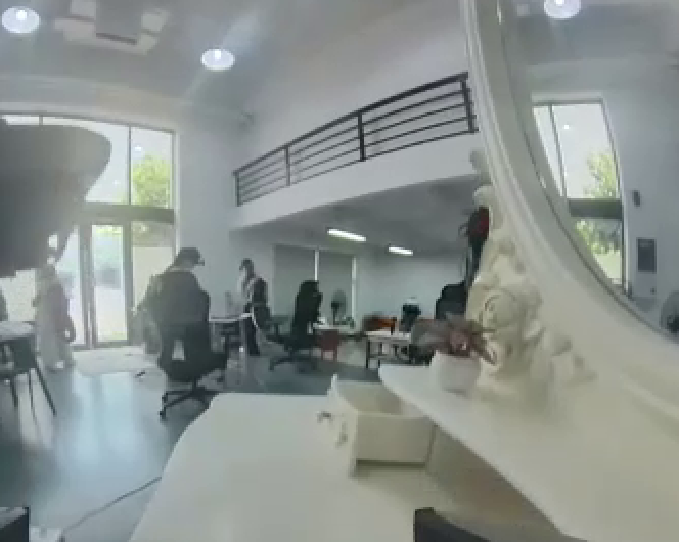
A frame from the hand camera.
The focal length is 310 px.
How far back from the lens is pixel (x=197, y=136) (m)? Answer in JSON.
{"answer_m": 8.86}
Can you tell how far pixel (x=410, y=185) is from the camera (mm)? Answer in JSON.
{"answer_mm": 6429}
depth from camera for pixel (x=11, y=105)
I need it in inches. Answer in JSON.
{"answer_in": 195}
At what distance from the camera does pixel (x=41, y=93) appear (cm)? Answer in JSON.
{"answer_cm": 550}
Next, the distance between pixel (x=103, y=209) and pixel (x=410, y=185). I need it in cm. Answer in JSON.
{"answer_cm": 757}
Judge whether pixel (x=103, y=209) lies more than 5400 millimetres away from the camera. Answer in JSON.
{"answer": true}
